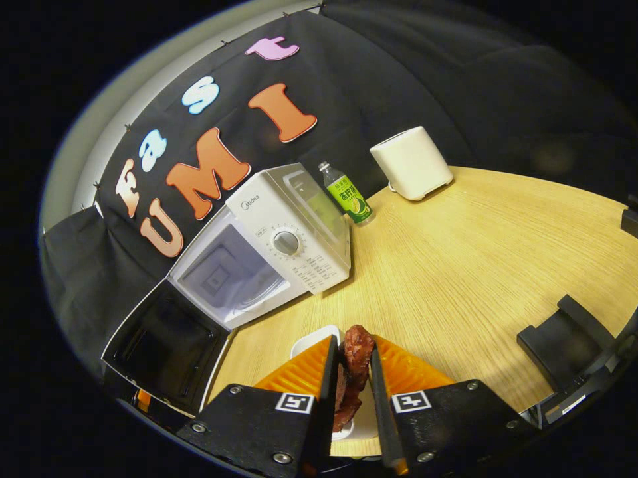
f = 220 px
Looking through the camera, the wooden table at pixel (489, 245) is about one hundred ninety-five millimetres away.
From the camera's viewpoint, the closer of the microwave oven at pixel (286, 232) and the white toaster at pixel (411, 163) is the microwave oven.
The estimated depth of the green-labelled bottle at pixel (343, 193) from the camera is five hundred four millimetres.
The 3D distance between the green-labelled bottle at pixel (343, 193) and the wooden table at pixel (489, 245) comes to three hundred sixty-seven millimetres.
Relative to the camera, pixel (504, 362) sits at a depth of eighty-three millimetres.
